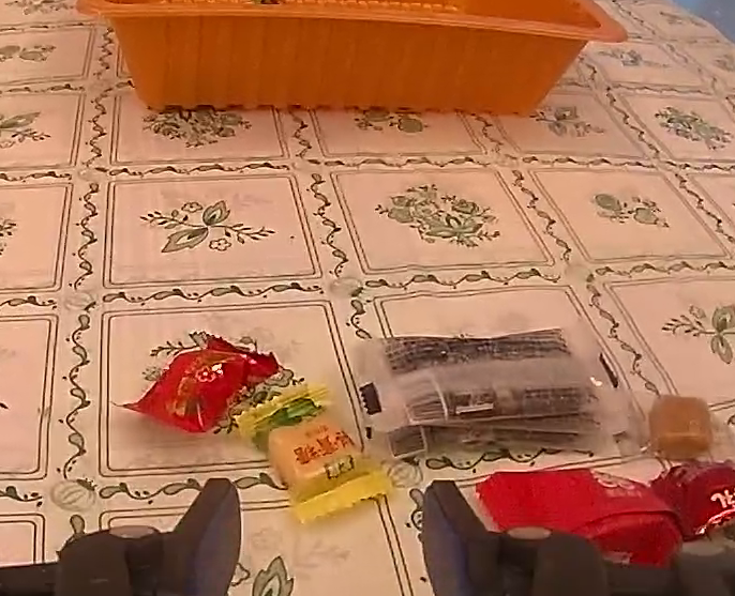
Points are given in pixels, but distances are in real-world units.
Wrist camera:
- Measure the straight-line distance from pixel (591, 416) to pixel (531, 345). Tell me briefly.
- roughly 3.2 centimeters
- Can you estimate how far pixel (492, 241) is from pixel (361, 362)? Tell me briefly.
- Just about 9.8 centimeters.
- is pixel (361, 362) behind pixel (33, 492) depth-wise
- Yes.
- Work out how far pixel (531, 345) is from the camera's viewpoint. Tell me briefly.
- It's about 27.0 centimeters away.
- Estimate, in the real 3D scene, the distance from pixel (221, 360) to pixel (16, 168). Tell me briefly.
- Approximately 17.5 centimeters.
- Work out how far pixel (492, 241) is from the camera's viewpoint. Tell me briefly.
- Roughly 34.8 centimeters.
